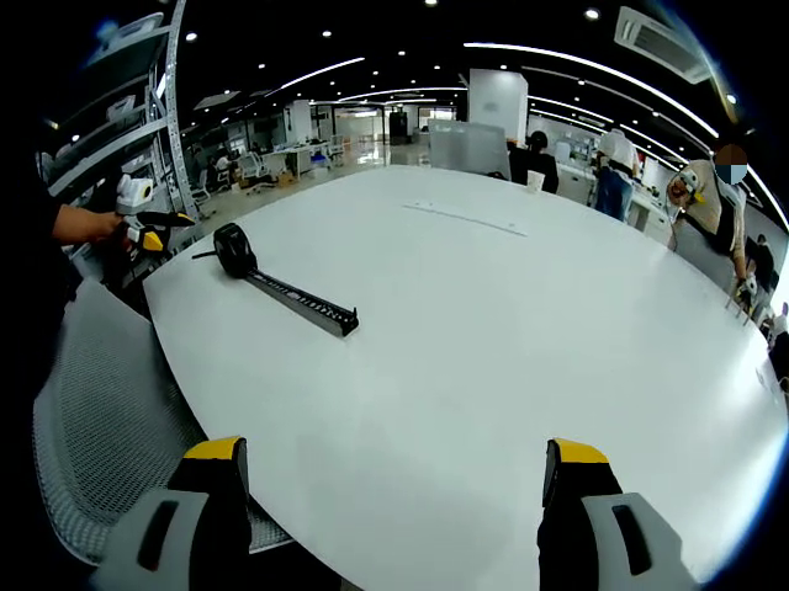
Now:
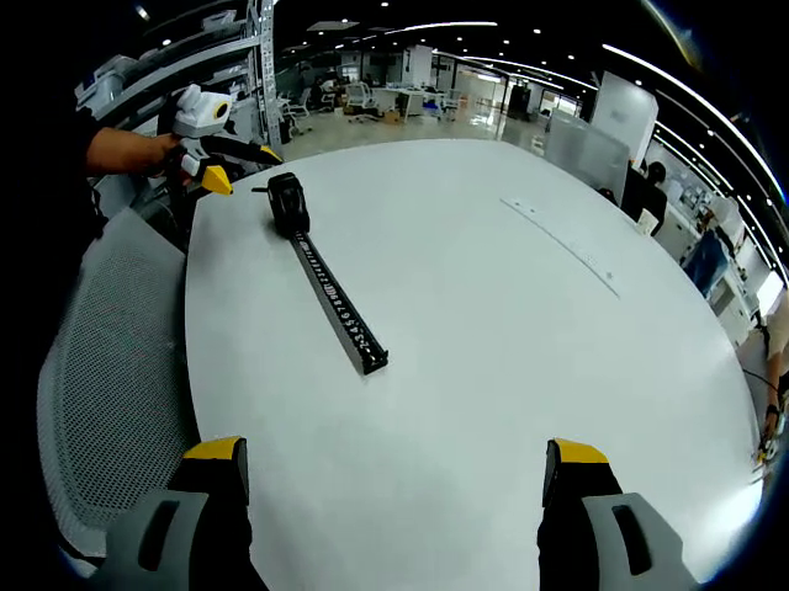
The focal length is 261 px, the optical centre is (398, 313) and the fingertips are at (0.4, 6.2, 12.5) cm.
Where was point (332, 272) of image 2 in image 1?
[289, 284]
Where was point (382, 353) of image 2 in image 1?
[351, 314]
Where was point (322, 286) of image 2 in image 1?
[285, 295]
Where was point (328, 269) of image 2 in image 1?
[285, 283]
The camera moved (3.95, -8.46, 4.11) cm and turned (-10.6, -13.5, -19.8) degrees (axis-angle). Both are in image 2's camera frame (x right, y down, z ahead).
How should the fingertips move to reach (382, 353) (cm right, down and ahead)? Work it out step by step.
Match in image 1: (351, 314)
Lens distortion: small
Without the rotation = (351, 314) rotated by (10.6, 13.5, 19.8) degrees = (422, 261)
Parallax in y = 261 - 353 = -92 px
Pixels from centre = 261 - 313 = -52 px
Depth = (focal length * move down - pixels from centre * move ahead) / parallax = (261 * (-8.46) - (-52) * 4.11) / (-92) = (-2208.06 - (-213.72)) / (-92) = -1994.34 / (-92) = 21.7 cm
Right of the camera = (x - centre x) * depth / focal length = (382 - 398) * 21.7 / 261 = -1.3 cm
Down from the camera = (y - centre y) * depth / focal length = (353 - 313) * 21.7 / 261 = 3.3 cm
From the fingertips = (right, down, depth) - fingertips = (-1.3, 3.3, 21.7) - (0.4, 6.2, 12.5) = (-1.7, -2.9, 9.2) cm
Between the fingers? no
